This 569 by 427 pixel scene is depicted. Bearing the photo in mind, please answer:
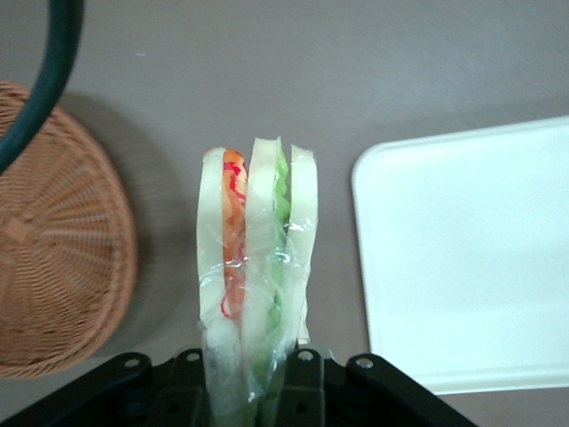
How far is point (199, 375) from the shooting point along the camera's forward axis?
4.21 inches

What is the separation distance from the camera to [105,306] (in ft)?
1.083

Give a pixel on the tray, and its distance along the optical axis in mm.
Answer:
(467, 258), 339 mm

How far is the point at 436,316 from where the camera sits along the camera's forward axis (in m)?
0.352

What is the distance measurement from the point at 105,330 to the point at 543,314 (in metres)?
0.430

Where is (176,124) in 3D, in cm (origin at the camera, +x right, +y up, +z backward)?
(-11.0, 9.3, -34.3)

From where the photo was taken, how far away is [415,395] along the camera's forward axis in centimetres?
9.6

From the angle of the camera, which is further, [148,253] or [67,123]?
[148,253]

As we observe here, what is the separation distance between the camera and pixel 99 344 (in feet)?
1.082

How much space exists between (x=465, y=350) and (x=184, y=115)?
0.374 meters

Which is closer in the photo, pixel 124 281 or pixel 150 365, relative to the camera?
pixel 150 365

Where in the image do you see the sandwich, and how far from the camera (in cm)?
(256, 267), 12.8 cm

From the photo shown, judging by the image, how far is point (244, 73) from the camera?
32.9 cm

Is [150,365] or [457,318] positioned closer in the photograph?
[150,365]

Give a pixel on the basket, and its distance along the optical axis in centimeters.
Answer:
(55, 258), 36.2 centimeters

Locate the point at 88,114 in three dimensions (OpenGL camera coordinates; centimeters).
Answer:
(-20.2, 10.6, -34.9)

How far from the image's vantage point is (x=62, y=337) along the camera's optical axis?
0.363 metres

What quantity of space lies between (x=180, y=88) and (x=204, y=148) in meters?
0.061

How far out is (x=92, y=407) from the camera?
0.306ft

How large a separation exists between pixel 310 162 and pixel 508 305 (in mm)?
303
